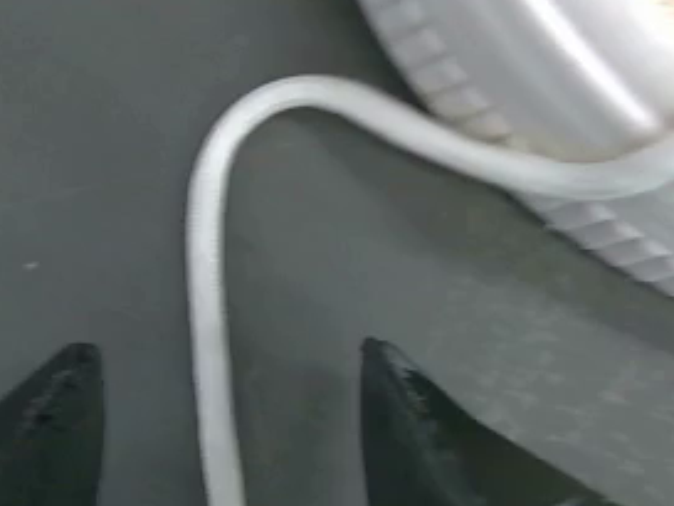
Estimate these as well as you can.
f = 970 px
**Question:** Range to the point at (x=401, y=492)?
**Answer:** The depth is 11.9cm.

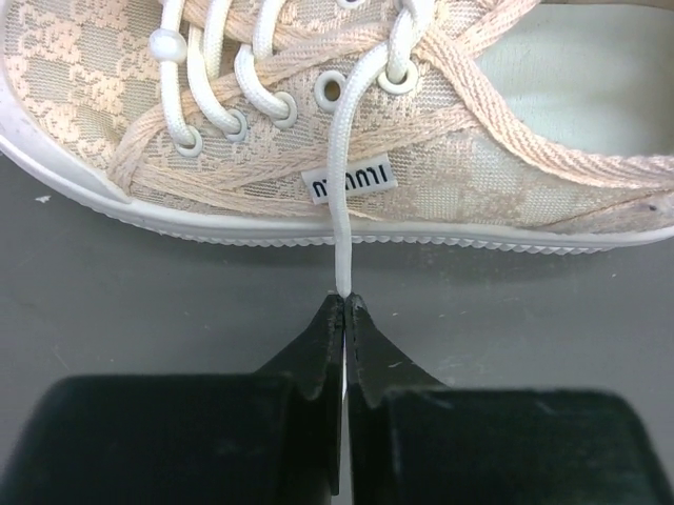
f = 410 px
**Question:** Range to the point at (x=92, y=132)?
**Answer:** The depth is 12.1cm.

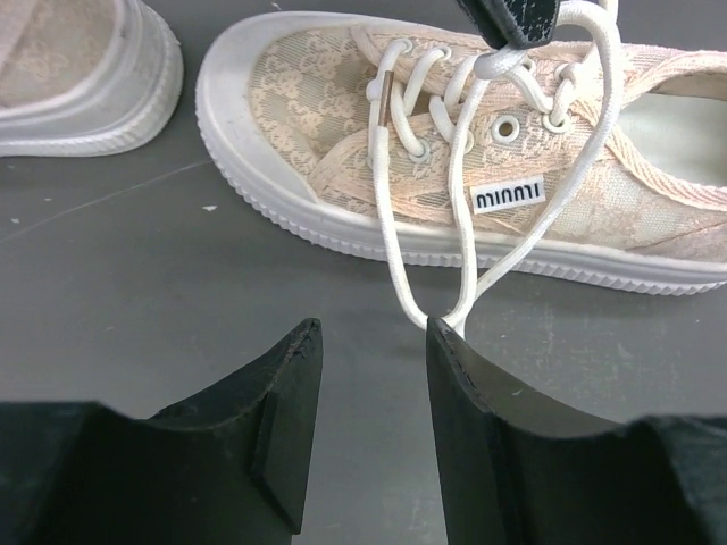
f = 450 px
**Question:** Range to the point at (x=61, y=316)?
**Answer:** The depth is 22.5cm.

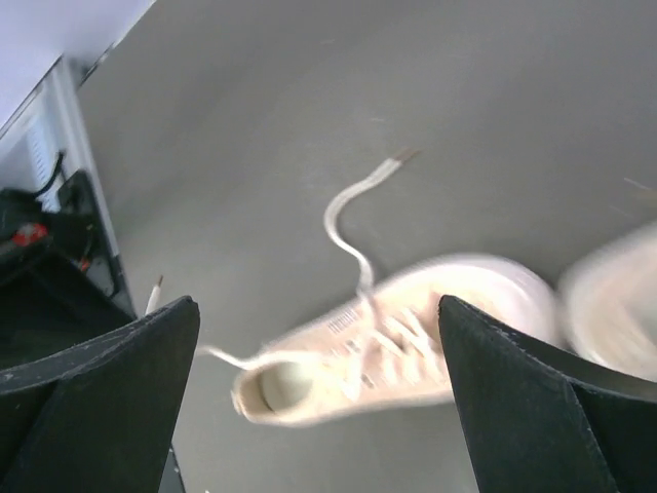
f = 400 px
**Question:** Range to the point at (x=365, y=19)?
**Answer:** The depth is 38.2cm.

